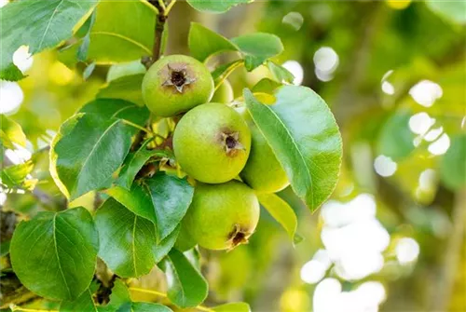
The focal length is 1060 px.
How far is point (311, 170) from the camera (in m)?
0.496
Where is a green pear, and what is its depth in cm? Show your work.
Pixel: (222, 215)
Edges: (188, 231), (256, 198)
Size in the image = sqrt((256 - 188)^2 + (231 - 198)^2) = 76 px
Real size: about 3.7 cm
Distance = focal length * real size / size in the image = 1060 * 3.7 / 76 = 51.6 cm
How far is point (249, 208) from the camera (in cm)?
52.6
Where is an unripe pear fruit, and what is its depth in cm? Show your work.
Pixel: (263, 165)
Edges: (246, 112), (271, 192)
Size in the image = sqrt((271 - 246)^2 + (192 - 112)^2) = 84 px
Real size: about 4.2 cm
Distance = focal length * real size / size in the image = 1060 * 4.2 / 84 = 53.0 cm
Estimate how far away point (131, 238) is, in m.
0.505
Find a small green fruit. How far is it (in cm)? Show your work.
Pixel: (212, 142)
Edges: (210, 103), (214, 183)
Size in the image = sqrt((214 - 210)^2 + (183 - 103)^2) = 80 px
Real size: about 3.8 cm
Distance = focal length * real size / size in the image = 1060 * 3.8 / 80 = 50.4 cm
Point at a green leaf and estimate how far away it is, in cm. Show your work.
Pixel: (301, 140)
Edges: (277, 89), (328, 196)
Size in the image = sqrt((328 - 277)^2 + (196 - 89)^2) = 119 px
Real size: about 5.5 cm
Distance = focal length * real size / size in the image = 1060 * 5.5 / 119 = 49.0 cm
